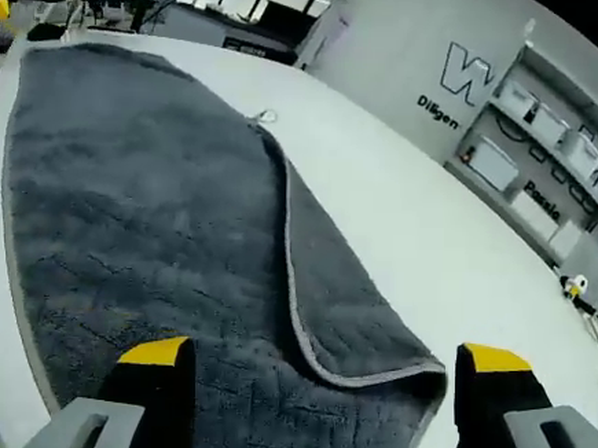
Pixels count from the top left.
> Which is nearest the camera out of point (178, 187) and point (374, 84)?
point (178, 187)
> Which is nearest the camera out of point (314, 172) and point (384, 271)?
point (384, 271)
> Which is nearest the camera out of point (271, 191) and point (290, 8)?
point (271, 191)
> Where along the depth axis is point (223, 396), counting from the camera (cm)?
12.4
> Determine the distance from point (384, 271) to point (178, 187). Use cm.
21.3
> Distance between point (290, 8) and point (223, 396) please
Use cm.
419.0
